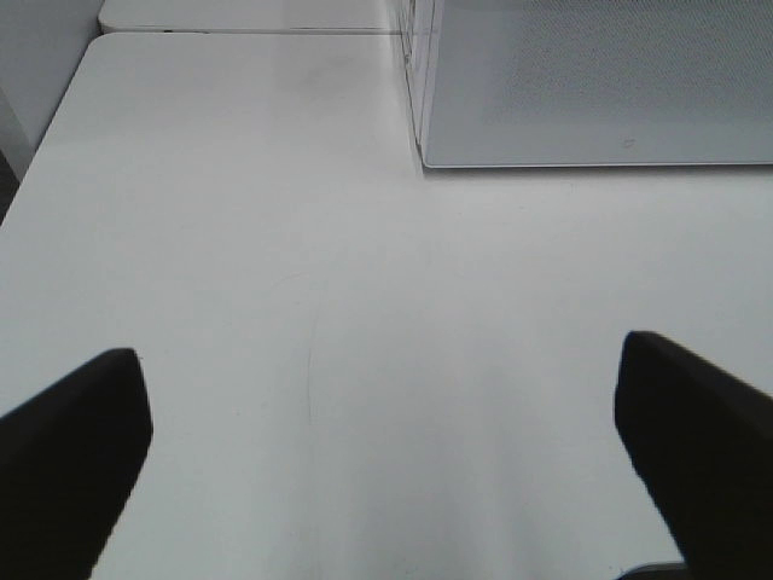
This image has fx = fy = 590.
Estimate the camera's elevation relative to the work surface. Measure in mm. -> 358
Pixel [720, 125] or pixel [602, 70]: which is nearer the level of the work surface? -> pixel [720, 125]
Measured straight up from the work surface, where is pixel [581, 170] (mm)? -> 0
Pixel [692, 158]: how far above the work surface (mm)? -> 18
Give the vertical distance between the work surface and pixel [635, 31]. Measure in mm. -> 141
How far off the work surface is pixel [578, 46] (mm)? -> 129
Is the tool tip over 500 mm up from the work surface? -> No
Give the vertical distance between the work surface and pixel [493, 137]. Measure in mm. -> 46
